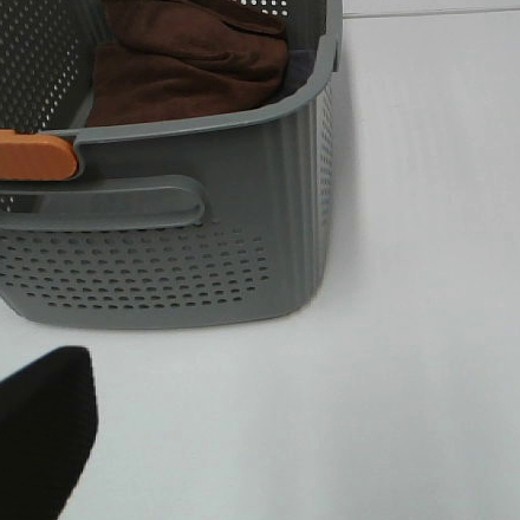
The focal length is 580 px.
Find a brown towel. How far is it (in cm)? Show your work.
Pixel: (186, 52)
Edges: (94, 54), (285, 37)
Apparent size = sqrt((285 - 94)^2 + (54 - 37)^2) = 192 px
Physical size ≈ 18.3 cm
Depth = focal length * physical size / apparent size = 580 * 18.3 / 192 = 55.3 cm
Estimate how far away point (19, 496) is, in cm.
9.4
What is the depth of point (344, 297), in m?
0.422
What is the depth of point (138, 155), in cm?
27.5
